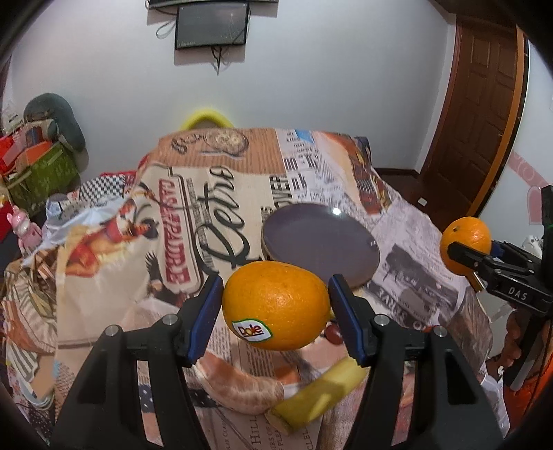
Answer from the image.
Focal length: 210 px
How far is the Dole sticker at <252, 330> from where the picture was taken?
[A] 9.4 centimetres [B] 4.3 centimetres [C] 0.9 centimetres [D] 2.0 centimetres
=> A
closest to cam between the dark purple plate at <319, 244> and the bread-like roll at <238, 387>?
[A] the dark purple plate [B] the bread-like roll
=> B
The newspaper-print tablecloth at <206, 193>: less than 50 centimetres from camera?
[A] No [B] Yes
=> B
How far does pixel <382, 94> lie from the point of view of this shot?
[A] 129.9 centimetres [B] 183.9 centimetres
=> A
